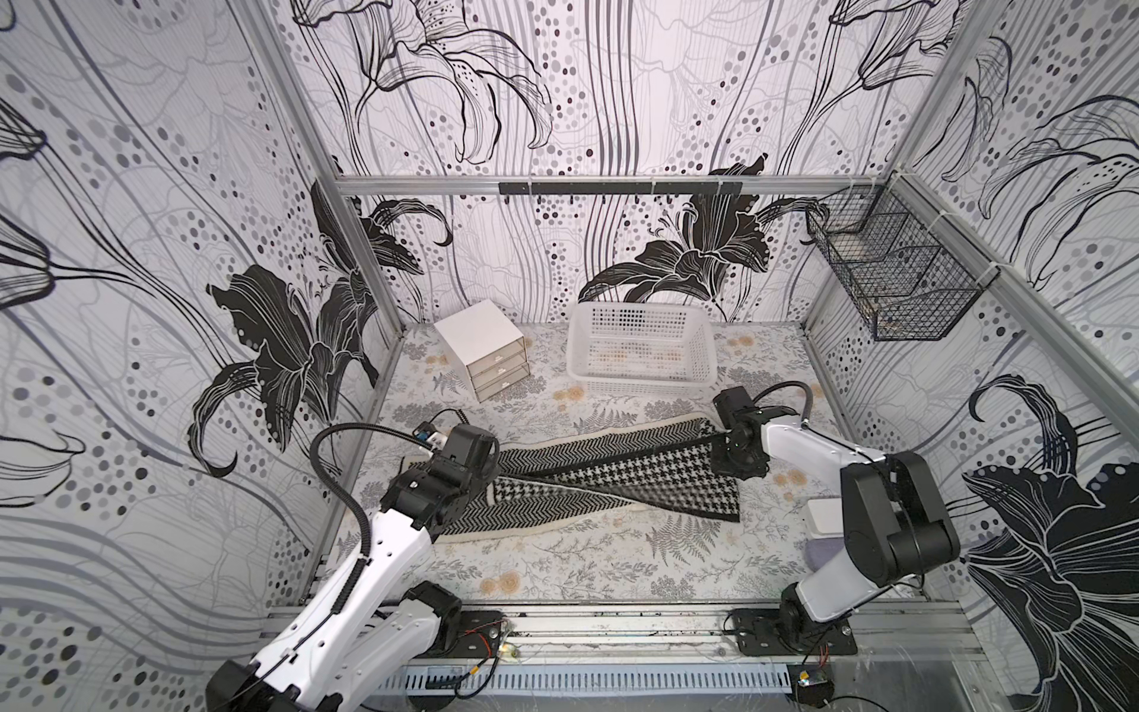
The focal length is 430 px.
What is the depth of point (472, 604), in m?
0.79
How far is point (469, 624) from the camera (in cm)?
75.6
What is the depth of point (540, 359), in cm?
115.5
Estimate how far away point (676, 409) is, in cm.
105.3
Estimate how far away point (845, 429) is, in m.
1.04
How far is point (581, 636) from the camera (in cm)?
76.5
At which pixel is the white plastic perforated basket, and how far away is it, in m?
(616, 349), 1.168 m
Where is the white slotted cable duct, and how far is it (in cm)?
(749, 677), 71.3 cm
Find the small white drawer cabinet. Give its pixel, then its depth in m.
(492, 353), 0.997 m
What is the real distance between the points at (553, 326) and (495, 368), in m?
0.29
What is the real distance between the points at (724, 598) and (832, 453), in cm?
40.5
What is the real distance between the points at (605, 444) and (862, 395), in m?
0.64
